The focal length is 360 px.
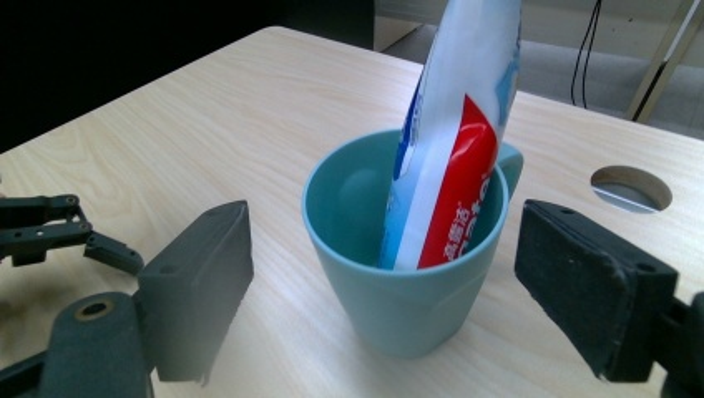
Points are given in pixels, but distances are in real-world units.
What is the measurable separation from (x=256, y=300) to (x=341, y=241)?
81 millimetres

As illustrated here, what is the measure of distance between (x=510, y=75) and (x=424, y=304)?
0.305 feet

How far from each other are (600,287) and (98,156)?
1.523 feet

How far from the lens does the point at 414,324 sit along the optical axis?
0.158 metres

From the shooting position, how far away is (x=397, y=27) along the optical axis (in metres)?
1.939

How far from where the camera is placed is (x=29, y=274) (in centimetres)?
28.5

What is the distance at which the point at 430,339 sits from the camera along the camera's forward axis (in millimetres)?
181

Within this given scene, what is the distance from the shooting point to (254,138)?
14.82 inches

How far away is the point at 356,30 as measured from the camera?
1330 millimetres

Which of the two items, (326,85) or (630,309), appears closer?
(630,309)

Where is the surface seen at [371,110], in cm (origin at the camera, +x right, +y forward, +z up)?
(2.1, 38.3, 9.4)

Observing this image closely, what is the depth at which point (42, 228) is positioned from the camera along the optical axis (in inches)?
9.11

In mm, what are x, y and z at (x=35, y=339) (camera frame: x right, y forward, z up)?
(-214, 243, -95)

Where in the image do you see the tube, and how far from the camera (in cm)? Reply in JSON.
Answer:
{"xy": [452, 140], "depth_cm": 14.6}

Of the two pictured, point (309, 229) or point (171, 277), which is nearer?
point (171, 277)

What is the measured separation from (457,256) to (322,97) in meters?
0.304

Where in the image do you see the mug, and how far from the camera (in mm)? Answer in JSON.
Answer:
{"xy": [407, 274], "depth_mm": 124}

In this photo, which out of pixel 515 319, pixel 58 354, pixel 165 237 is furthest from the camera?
pixel 165 237

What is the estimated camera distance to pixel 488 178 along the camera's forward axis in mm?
150
